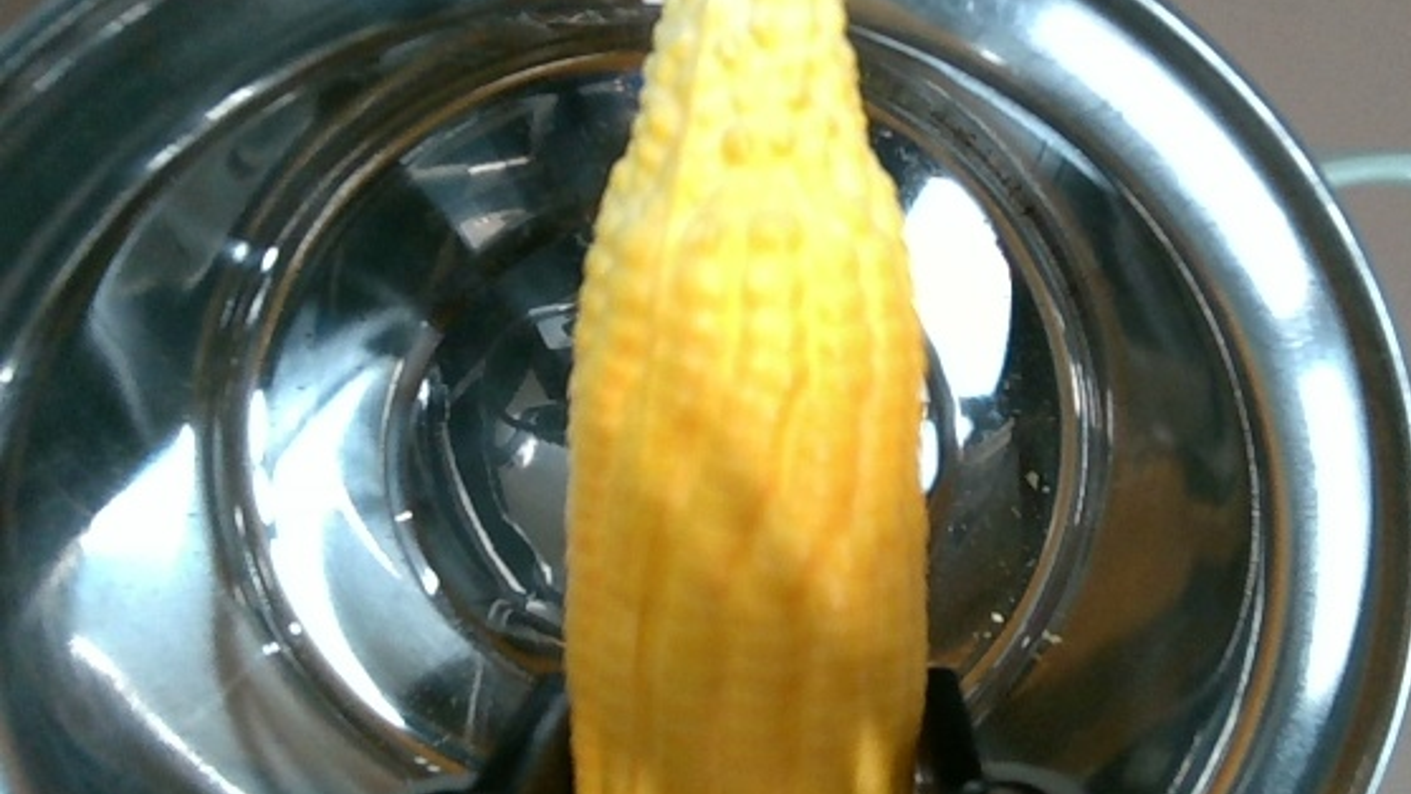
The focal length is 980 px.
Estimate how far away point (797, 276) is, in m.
0.118
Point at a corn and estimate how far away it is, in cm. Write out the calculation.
Location: (744, 633)
Endpoints: (572, 417), (919, 417)
Apparent size = 919 - 572 = 347 px
Physical size ≈ 4.5 cm
Depth = focal length * physical size / apparent size = 980 * 4.5 / 347 = 12.7 cm
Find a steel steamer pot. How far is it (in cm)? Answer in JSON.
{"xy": [312, 140], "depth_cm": 16.5}
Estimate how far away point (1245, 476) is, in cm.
17.1
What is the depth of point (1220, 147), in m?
0.139
